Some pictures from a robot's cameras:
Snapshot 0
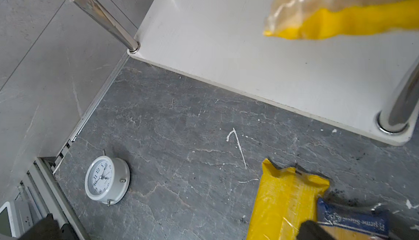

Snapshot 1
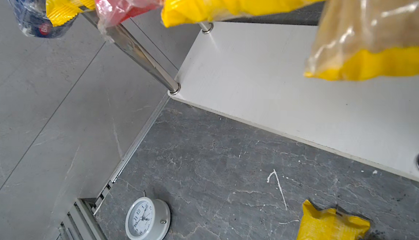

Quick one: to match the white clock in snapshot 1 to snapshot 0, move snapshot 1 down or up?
up

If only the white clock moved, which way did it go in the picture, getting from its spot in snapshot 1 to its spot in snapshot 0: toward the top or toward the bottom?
toward the top

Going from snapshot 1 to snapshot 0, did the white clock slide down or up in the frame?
up

